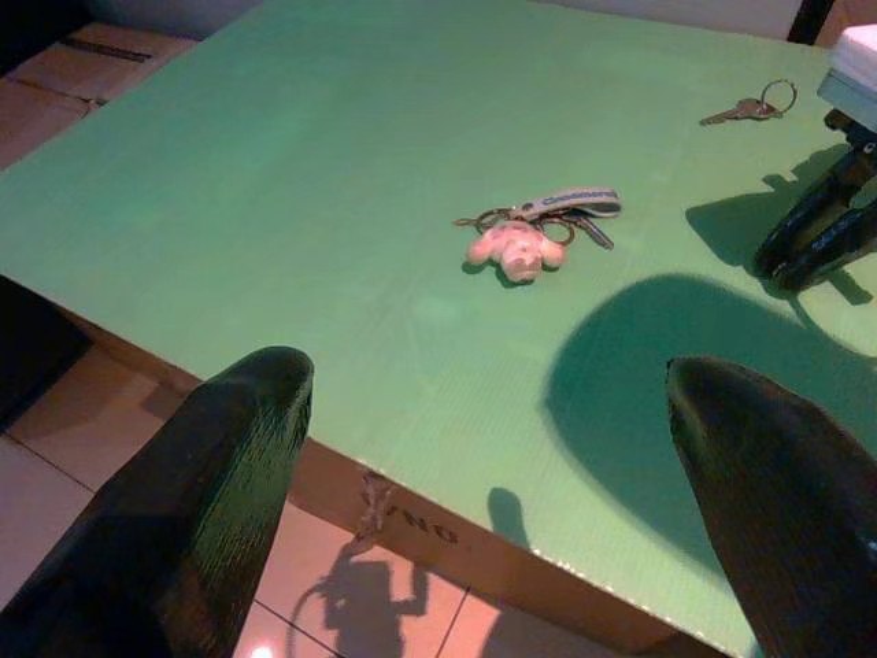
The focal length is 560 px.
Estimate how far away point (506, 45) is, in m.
0.47
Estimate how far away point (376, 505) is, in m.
0.32
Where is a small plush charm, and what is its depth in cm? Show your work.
Pixel: (513, 243)
Edge pixels: (482, 236), (555, 266)
Apparent size = sqrt((555 - 482)^2 + (266 - 236)^2) = 79 px
True size ≈ 4.5 cm
Depth = focal length * true size / apparent size = 560 * 4.5 / 79 = 31.9 cm
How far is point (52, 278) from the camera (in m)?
0.33
